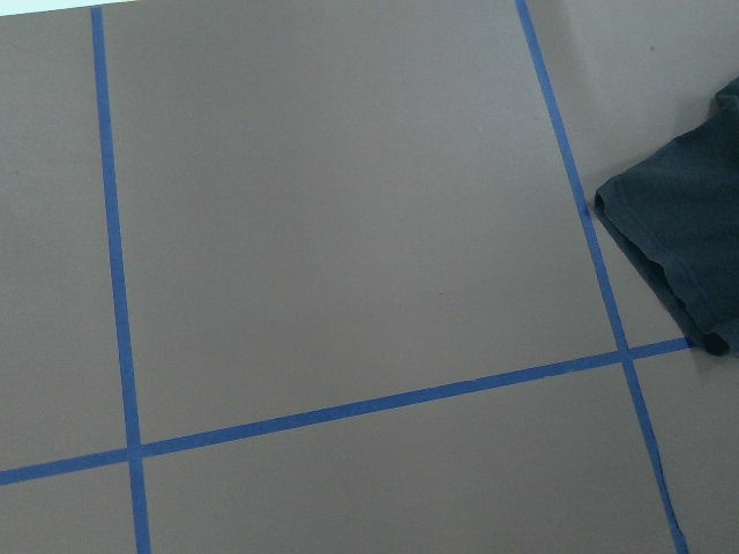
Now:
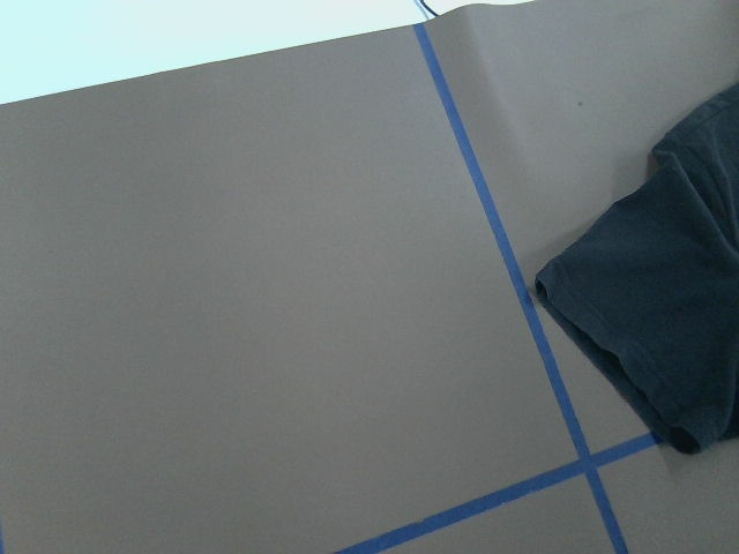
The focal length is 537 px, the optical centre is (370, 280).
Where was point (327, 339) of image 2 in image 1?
[406, 225]
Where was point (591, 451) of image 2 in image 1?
[629, 346]
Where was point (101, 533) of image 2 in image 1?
[209, 355]
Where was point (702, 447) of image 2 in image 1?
[731, 351]
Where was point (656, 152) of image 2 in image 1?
[719, 97]
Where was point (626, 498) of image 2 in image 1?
[656, 388]
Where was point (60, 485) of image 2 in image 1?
[180, 313]
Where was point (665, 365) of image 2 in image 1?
[705, 281]
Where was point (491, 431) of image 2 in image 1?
[542, 317]
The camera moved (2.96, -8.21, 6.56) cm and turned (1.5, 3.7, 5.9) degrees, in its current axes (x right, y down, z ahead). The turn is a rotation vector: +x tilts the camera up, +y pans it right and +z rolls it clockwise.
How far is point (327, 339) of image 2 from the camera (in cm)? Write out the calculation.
In image 1: (406, 225)
Lens distortion: small
Corrected for the turn = (406, 225) rotated by (-1.5, -3.7, -5.9) degrees = (366, 238)
Shift in y = 238 - 339 = -101 px
Pixels from centre = 238 - 280 = -42 px
Depth = (focal length × move down - pixels from centre × move ahead) / shift = (537 × (-8.21) - (-42) × 6.56) / (-101) = (-4408.77 - (-275.52)) / (-101) = -4133.25 / (-101) = 40.9 cm
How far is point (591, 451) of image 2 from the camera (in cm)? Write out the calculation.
In image 1: (629, 346)
Lens distortion: small
Corrected for the turn = (629, 346) rotated by (-1.5, -3.7, -5.9) degrees = (594, 334)
Shift in y = 334 - 451 = -117 px
Pixels from centre = 334 - 280 = 54 px
Depth = (focal length × move down - pixels from centre × move ahead) / shift = (537 × (-8.21) - 54 × 6.56) / (-117) = (-4408.77 - 354.24) / (-117) = -4763.01 / (-117) = 40.7 cm
